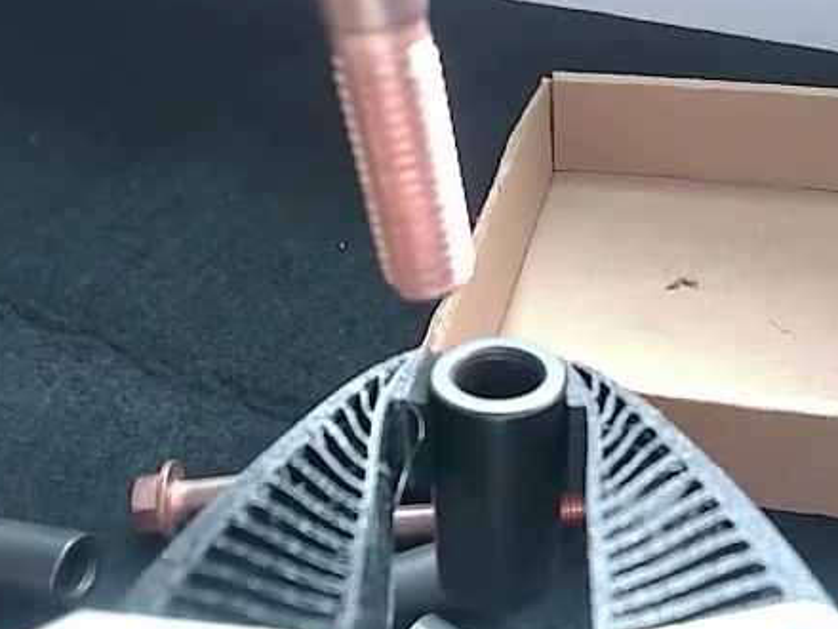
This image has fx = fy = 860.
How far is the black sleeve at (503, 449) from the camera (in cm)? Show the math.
Physical size: about 4.0 cm
Opposite edges: (503, 340), (503, 612)
Size in the image = 612 - 340 = 272 px
Depth = focal length * physical size / size in the image = 860 * 4.0 / 272 = 12.6 cm
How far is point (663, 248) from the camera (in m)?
0.318
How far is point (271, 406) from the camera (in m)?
0.272
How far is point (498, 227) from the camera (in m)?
0.283
